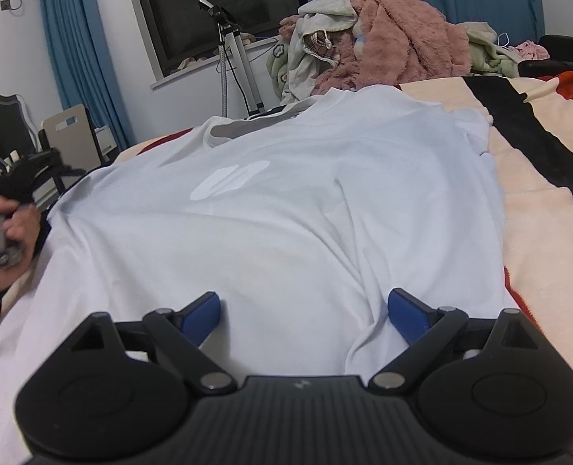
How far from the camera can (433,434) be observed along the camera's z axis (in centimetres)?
4.2

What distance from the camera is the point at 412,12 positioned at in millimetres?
749

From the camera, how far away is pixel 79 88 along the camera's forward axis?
1443 millimetres

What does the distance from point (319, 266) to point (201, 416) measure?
0.126m

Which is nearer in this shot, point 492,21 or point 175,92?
point 492,21

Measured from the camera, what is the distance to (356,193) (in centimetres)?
21.6

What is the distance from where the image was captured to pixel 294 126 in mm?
377

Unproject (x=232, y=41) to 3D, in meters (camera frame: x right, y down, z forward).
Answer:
(-0.251, -0.836, 1.090)

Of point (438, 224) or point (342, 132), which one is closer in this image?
point (438, 224)

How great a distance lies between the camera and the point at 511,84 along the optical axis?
1.112ft

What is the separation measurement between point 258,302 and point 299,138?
236mm

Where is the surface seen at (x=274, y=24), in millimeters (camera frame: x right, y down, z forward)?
(-85, -1166, 1359)

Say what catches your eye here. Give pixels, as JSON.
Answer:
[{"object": "white shirt", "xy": [282, 217]}]

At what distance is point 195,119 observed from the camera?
1.644 m

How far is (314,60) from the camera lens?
3.187 feet

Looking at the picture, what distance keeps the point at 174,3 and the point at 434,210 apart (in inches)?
77.57

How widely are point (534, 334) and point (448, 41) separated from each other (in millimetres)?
1095

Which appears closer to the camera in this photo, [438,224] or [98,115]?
[438,224]
